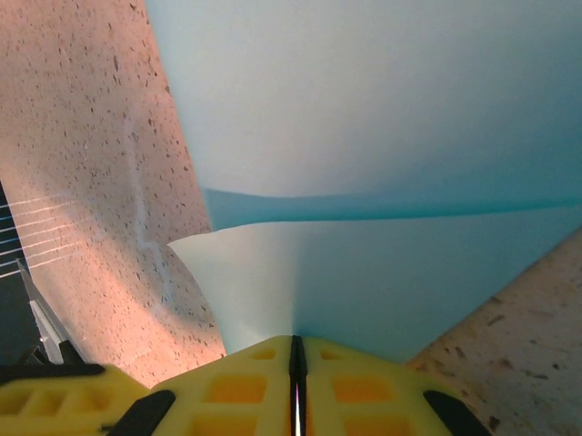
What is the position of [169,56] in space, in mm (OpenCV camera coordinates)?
(-39, -52, 111)

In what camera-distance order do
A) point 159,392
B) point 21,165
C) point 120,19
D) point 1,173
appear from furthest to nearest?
1. point 1,173
2. point 21,165
3. point 120,19
4. point 159,392

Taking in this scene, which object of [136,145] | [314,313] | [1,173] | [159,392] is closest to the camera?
[159,392]

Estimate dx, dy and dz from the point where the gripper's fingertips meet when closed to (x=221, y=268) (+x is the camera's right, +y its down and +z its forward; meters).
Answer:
(-0.024, -0.019, 0.023)

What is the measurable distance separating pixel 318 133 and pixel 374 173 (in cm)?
1.6

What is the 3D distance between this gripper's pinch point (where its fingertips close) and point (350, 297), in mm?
23

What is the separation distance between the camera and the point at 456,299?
0.222 feet

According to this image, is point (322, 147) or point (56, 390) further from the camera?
point (56, 390)

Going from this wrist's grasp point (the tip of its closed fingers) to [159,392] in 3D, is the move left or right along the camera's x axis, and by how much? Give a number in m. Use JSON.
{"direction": "left", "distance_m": 0.025}

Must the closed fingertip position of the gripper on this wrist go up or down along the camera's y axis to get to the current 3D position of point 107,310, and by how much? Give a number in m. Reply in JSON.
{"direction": "down", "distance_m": 0.030}

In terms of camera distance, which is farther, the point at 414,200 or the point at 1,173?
the point at 1,173

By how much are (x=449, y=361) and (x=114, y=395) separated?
9.6 centimetres

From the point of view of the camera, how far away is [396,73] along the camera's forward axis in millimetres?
64

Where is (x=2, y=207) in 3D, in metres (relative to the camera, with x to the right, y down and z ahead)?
(-0.405, -0.020, 0.492)

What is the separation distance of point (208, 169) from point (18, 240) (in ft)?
1.792

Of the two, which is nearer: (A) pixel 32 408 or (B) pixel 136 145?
(A) pixel 32 408

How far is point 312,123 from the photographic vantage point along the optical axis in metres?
0.080

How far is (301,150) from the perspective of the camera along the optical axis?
0.278ft

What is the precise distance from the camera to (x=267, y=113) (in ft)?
0.292

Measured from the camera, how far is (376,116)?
0.227ft

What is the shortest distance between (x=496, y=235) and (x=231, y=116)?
72mm

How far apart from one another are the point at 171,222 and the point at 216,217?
3.5 centimetres

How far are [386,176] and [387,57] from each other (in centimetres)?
2.2

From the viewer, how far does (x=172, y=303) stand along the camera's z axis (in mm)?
168

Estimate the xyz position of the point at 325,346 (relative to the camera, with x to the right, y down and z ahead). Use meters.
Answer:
(0.008, 0.029, 0.082)

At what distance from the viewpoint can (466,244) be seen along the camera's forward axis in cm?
6.4

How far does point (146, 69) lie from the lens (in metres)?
0.123
